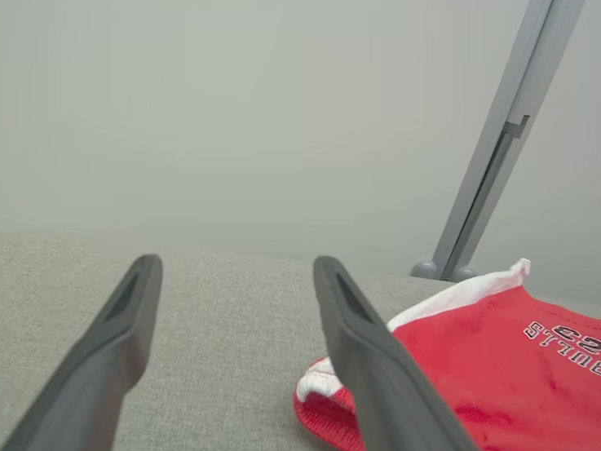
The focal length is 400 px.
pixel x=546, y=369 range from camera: 302 mm.
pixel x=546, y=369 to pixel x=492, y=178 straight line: 444 mm.
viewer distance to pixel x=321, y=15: 575 mm.
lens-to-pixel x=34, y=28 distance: 569 mm.
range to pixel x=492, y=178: 687 mm.
